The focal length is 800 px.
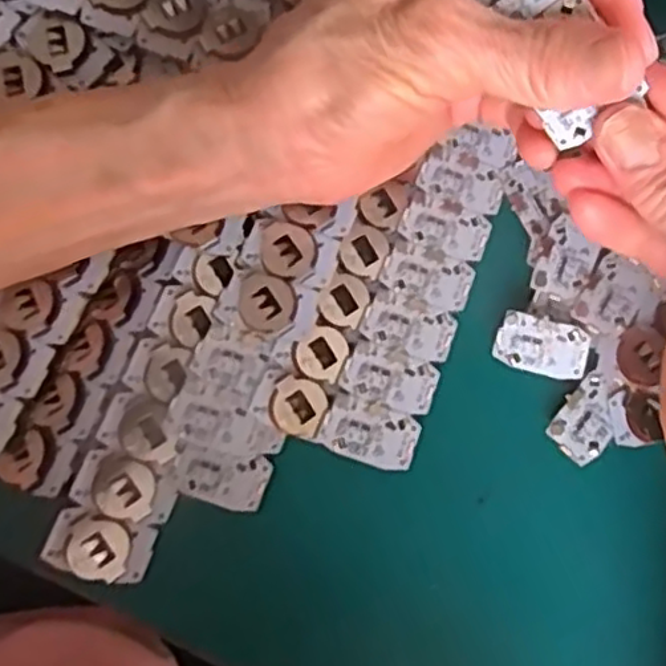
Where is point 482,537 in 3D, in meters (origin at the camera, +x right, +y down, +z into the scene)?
(0.049, 0.065, 0.263)

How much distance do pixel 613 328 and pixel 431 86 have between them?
101 millimetres

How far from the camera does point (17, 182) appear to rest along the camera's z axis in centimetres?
24.1

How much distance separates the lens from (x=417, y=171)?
27.5 cm

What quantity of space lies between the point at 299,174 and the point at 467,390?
0.09 meters

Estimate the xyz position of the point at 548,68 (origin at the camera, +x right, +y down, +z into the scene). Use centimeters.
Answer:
(5.5, -6.8, 19.3)

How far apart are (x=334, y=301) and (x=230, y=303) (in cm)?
3.3

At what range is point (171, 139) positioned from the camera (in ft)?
0.73

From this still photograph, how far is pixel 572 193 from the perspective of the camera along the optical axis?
216 millimetres

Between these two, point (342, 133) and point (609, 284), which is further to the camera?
point (609, 284)

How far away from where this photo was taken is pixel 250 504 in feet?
0.89

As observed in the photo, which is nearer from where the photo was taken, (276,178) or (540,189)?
(276,178)

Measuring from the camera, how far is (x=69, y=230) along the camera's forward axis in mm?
247

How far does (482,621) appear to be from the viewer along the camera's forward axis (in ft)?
0.86

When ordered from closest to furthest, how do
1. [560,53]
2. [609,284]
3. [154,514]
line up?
1. [560,53]
2. [609,284]
3. [154,514]

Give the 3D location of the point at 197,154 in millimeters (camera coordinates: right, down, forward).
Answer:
(-36, -49, 224)

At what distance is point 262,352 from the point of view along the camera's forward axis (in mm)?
272

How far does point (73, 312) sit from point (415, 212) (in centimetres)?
11.6

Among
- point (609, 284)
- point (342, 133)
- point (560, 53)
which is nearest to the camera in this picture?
point (560, 53)

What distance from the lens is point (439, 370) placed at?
269 millimetres

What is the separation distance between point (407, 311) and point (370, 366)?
2.2 cm

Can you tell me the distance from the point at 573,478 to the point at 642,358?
4.4 centimetres

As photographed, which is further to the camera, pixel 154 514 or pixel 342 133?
pixel 154 514
